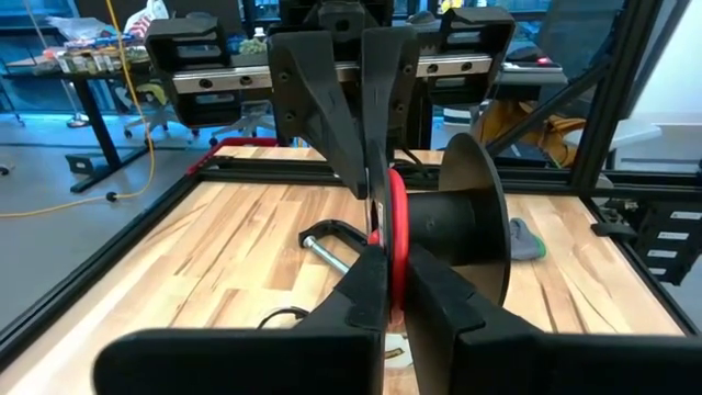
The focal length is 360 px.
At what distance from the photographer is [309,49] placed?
6.38 inches

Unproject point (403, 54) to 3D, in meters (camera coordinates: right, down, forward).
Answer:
(0.024, -0.072, 0.173)

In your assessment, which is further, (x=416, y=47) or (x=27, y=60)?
(x=27, y=60)

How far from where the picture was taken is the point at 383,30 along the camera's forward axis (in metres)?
0.17

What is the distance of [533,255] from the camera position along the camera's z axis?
1.570ft

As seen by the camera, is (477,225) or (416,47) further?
(416,47)

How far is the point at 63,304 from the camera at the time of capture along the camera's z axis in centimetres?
43.4

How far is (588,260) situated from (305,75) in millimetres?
493

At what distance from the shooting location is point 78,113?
141.55 inches

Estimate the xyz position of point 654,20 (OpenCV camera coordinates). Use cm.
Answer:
(40.8, -24.6, 47.9)

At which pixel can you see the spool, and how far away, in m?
[461, 224], 0.120 m

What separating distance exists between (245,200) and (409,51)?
1.767ft

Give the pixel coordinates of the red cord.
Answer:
[396, 237]

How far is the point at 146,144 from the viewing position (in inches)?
123.71

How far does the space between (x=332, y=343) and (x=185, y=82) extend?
0.591ft

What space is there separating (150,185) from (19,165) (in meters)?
1.36

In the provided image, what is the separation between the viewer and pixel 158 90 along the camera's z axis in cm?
307.3

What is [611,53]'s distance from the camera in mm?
508

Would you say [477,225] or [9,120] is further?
[9,120]
